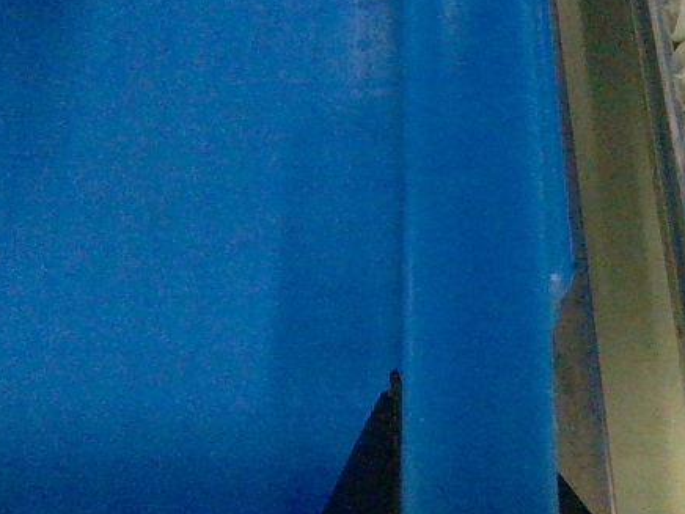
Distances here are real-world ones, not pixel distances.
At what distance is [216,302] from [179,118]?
0.255 ft

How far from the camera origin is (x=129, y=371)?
231mm

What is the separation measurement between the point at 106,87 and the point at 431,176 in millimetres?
232

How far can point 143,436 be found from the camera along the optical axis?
0.225 meters

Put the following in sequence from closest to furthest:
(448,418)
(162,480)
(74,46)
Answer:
(448,418) → (162,480) → (74,46)

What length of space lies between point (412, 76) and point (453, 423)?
0.039 m

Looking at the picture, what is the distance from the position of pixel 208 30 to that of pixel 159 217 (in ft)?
0.268

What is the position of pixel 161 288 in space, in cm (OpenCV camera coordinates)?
(-6.7, 1.2, 23.7)

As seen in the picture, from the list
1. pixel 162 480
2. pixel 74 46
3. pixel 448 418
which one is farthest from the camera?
pixel 74 46

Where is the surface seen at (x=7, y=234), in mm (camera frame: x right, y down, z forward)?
(-134, -9, 256)

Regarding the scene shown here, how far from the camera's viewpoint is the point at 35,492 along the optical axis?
0.228 m

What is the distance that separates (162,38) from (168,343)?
12.8 cm

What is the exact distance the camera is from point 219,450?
0.219 metres

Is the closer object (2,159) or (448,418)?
(448,418)

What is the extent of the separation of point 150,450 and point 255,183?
10.4 centimetres

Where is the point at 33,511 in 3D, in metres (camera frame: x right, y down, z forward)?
(-0.109, 0.090, 0.227)

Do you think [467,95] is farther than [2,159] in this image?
No

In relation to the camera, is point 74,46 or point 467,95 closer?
point 467,95

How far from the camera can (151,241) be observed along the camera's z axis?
0.795 ft

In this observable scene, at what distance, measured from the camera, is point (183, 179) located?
0.809 ft

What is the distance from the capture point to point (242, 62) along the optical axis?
0.835ft

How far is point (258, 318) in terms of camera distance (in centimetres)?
22.7

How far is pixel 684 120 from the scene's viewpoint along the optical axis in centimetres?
24.8
